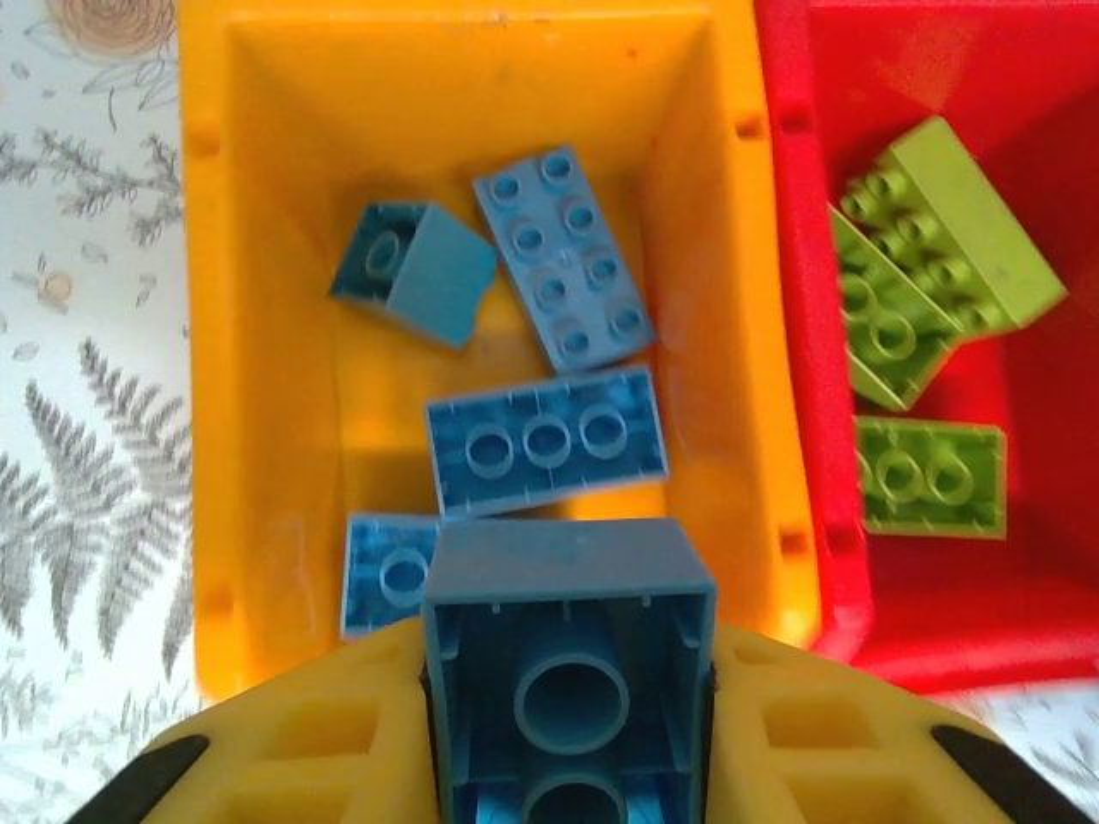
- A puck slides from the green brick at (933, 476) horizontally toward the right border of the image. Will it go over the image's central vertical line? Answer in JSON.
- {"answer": "no"}
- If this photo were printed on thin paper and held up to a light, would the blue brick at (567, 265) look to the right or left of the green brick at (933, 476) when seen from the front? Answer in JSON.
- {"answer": "left"}
